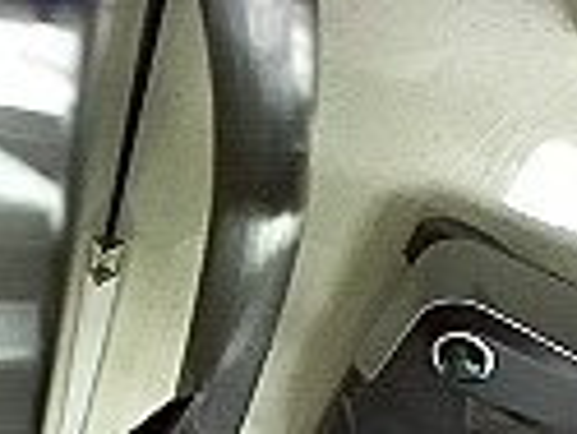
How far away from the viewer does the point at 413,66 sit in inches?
24.43

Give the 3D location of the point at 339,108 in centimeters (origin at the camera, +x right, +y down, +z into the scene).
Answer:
(8.1, -17.4, 67.3)

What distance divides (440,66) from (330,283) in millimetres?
396

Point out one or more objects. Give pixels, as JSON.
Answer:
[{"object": "dark rounded bar", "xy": [256, 200]}]

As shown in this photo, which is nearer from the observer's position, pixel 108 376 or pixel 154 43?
pixel 154 43

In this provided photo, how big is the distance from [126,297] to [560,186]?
87.7 centimetres

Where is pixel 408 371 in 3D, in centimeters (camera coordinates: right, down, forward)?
(12.6, 16.4, 44.8)

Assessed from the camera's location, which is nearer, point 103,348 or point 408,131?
point 408,131

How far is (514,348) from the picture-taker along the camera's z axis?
15.39 inches

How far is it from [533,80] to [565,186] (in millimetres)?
150

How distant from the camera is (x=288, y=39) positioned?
9.72 inches

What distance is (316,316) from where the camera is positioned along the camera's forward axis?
2.584 ft

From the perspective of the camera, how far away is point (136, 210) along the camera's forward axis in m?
0.881

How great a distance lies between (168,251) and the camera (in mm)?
881

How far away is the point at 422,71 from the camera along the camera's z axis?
0.618 m

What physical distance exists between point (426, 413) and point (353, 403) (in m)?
0.087

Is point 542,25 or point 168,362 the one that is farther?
point 168,362

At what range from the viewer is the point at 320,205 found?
72.6cm
